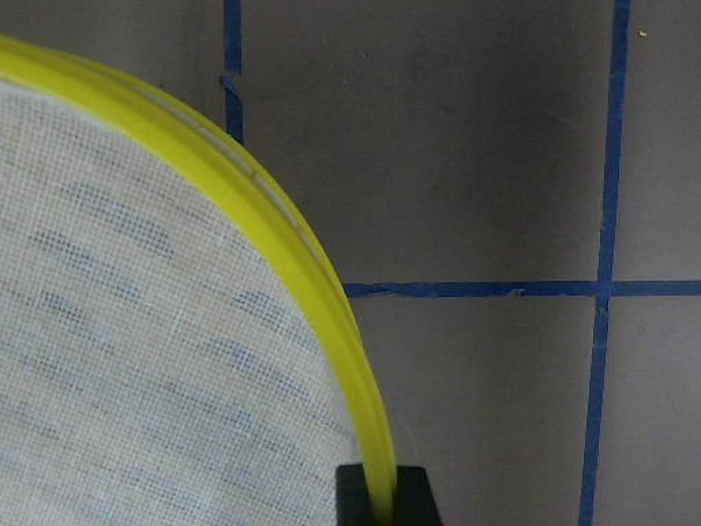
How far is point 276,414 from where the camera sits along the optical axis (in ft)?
0.543

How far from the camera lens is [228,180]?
12.8 cm

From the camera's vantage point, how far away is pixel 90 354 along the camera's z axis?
16.6cm

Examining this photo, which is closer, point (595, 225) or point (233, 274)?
point (233, 274)

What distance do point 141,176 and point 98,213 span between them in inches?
0.60

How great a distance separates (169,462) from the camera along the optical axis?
173 mm

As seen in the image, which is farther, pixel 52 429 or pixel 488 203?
pixel 488 203

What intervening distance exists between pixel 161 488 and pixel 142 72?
0.276m

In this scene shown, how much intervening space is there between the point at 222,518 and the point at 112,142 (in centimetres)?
10.5

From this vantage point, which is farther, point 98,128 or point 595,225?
point 595,225

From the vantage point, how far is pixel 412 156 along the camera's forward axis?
0.396 metres

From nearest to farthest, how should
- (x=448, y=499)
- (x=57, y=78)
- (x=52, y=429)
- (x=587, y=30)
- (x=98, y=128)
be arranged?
(x=57, y=78), (x=98, y=128), (x=52, y=429), (x=587, y=30), (x=448, y=499)

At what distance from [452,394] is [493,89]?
7.75 inches

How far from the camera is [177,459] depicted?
0.172m

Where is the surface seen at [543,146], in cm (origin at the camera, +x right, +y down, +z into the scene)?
(12.1, -7.3, 40.2)

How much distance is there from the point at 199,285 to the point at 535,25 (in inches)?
12.39

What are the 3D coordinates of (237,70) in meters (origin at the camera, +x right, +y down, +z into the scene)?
(-0.067, -0.115, 0.379)

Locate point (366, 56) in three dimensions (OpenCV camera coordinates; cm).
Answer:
(0.9, -12.4, 38.5)

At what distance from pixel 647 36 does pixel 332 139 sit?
0.204 metres

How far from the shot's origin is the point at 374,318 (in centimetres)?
40.8

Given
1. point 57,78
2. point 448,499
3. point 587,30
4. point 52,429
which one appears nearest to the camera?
point 57,78

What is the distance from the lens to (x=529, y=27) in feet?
1.283

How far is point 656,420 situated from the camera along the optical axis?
1.432ft
